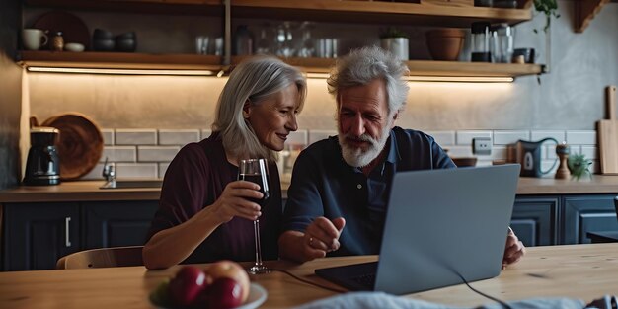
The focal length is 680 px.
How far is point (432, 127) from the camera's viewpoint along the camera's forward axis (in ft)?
13.5

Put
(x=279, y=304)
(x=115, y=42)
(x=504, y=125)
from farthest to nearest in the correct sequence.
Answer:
(x=504, y=125), (x=115, y=42), (x=279, y=304)

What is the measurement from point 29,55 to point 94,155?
2.02ft

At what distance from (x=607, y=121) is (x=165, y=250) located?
137 inches

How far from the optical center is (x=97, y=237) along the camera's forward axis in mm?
3109

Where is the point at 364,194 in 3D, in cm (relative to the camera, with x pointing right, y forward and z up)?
(17, 207, -12)

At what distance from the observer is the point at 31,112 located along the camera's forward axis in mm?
3645

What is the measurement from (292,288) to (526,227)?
7.71 feet

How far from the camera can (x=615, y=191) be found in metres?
3.58

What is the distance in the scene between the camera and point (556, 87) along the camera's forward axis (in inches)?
169

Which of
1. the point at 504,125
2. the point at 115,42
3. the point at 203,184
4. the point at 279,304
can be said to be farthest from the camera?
the point at 504,125

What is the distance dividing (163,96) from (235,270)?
2769 millimetres

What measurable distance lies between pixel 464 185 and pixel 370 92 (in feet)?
2.51

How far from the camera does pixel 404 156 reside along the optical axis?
2.21 meters

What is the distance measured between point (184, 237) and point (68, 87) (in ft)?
7.56

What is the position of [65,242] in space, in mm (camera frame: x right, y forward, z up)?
(-1105, 3100, -399)

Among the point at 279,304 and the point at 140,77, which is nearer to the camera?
the point at 279,304

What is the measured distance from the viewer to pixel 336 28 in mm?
3969

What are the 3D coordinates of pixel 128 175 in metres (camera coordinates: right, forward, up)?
(-0.98, 3.72, -0.11)

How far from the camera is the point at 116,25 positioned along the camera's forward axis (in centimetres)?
369

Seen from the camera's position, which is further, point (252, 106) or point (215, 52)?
point (215, 52)

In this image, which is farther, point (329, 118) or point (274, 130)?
point (329, 118)

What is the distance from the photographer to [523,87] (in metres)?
4.24
